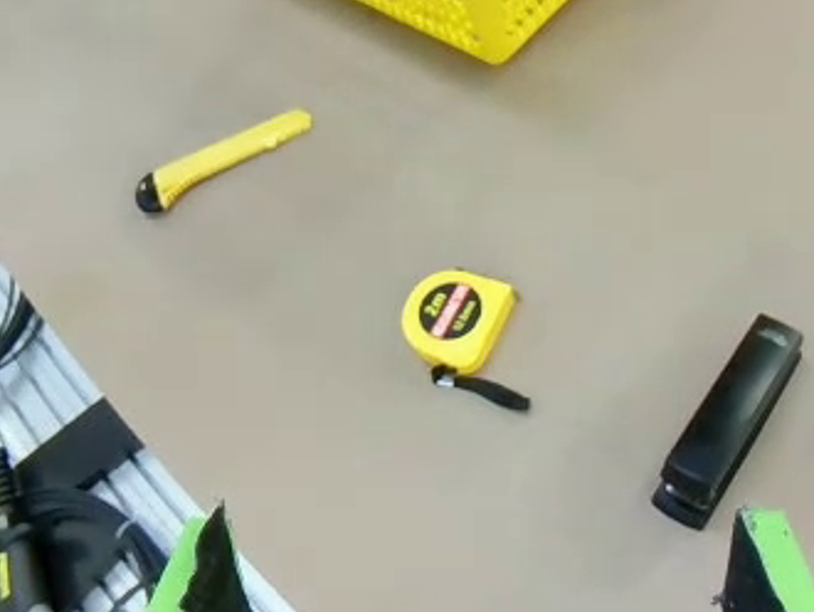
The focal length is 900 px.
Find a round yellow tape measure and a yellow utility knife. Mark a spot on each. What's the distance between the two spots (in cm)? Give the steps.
Round yellow tape measure: at (455, 317), depth ≈ 52.9 cm
Yellow utility knife: at (181, 176), depth ≈ 64.3 cm
Offset in the image plane ≈ 22.8 cm
Depth offset = 64.3 - 52.9 = 11.4 cm
Straight-line distance = √(offset in the image plane² + depth offset²) = √(22.8² + 11.4²) = 25.5 cm
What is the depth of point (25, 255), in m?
0.657
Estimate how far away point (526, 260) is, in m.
0.562
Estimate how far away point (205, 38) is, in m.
0.741
